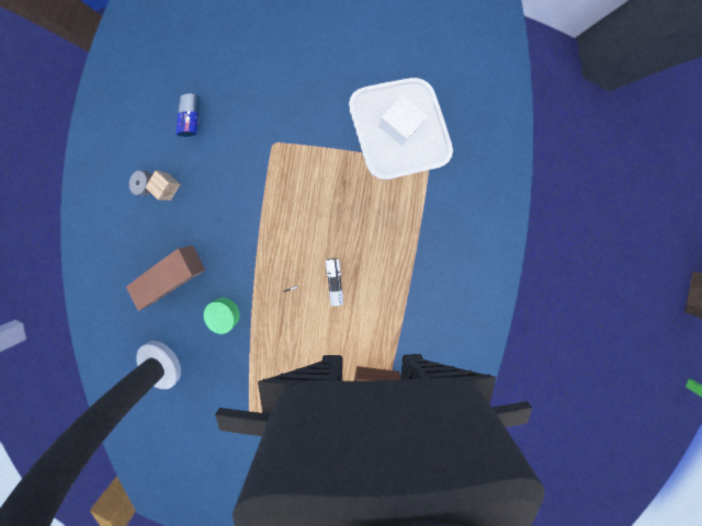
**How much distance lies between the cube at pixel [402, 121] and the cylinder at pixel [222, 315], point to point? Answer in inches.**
Approximately 14.4 inches.

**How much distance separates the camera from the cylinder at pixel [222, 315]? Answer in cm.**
Approximately 41.4 centimeters.

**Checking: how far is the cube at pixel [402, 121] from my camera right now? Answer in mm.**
Approximately 353 millimeters.

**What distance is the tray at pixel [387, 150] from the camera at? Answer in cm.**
Approximately 40.0 centimeters.

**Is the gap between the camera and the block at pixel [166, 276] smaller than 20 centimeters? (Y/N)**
N.

